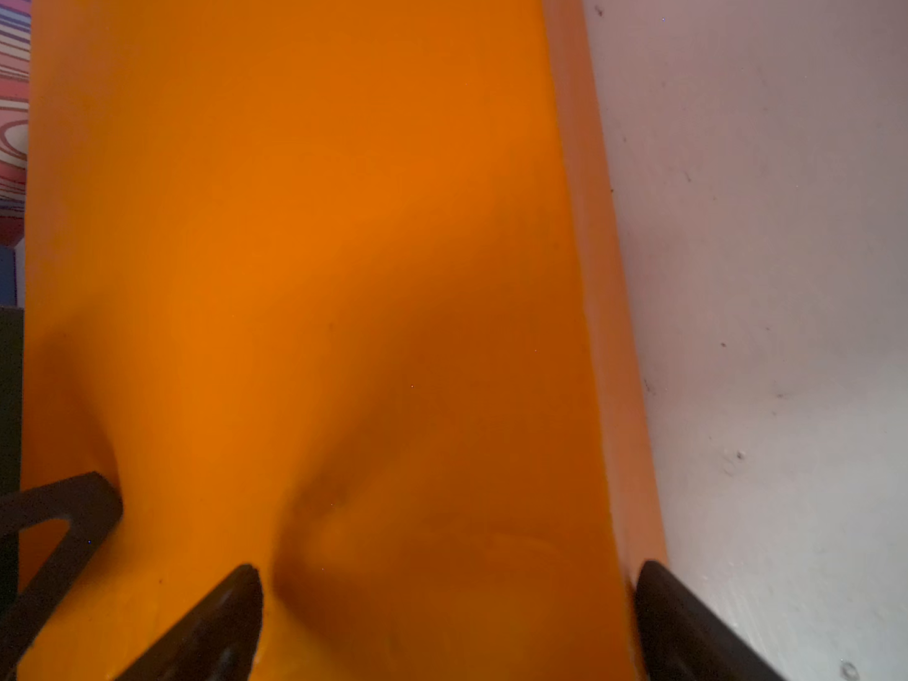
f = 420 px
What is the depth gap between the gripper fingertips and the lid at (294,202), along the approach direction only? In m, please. About 0.045 m, forward only.
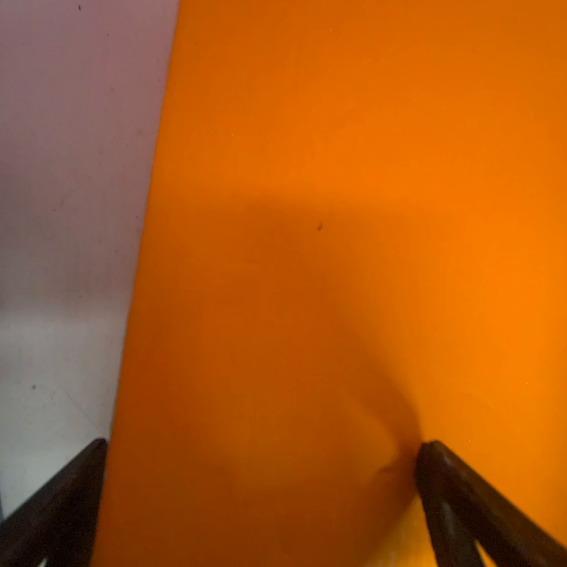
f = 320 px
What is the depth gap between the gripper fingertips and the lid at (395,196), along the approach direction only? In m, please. About 0.028 m, forward only.
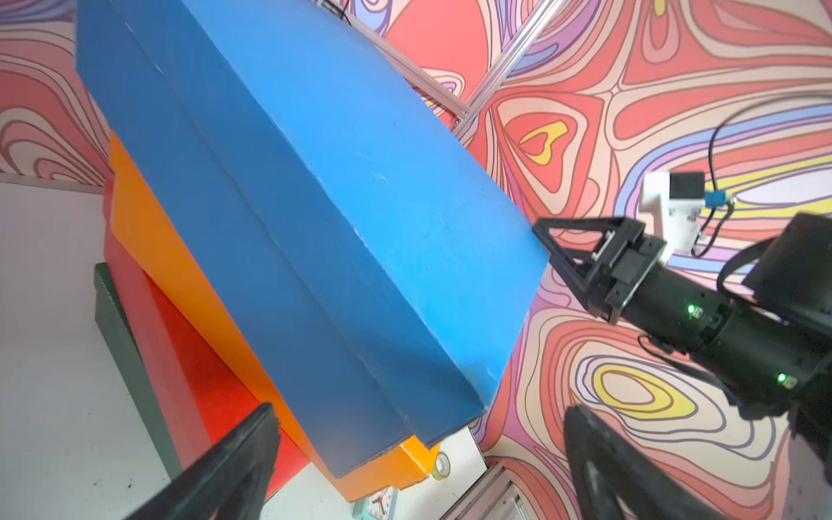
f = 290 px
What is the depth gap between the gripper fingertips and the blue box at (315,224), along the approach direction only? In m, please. About 0.045 m, forward only.
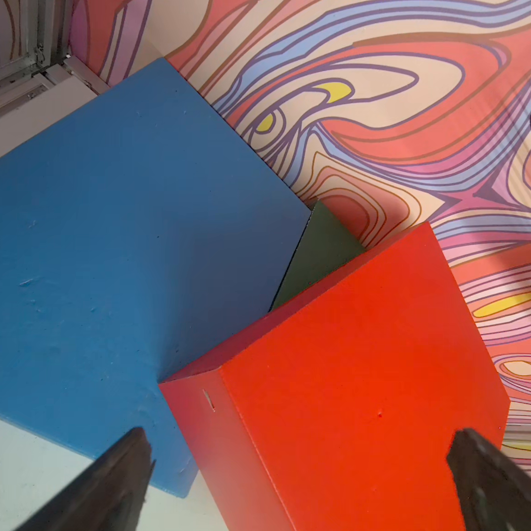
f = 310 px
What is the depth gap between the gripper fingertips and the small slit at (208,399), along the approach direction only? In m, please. About 0.074 m, forward only.
